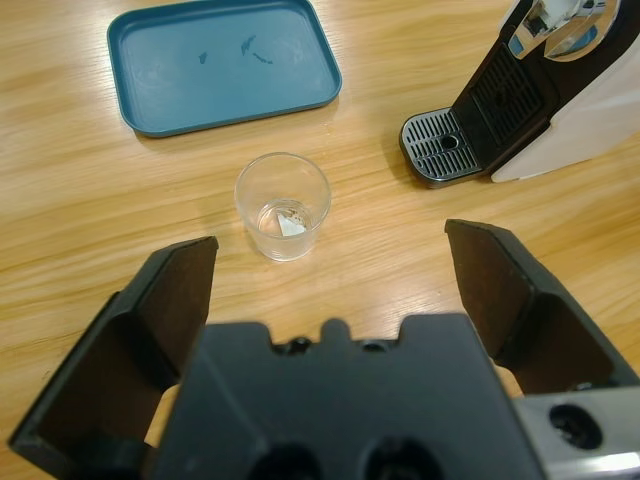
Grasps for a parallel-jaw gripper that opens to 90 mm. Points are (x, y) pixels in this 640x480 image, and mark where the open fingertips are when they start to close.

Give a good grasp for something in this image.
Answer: [[232, 205], [333, 201]]

